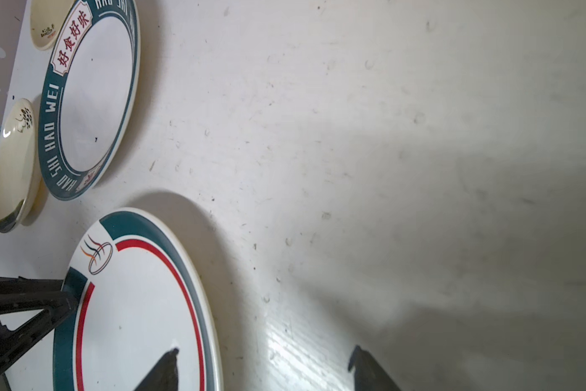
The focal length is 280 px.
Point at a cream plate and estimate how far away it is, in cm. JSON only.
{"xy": [17, 173], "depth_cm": 37.3}
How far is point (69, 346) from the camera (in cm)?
22.5
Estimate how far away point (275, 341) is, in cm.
13.3
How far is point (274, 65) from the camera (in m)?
0.15
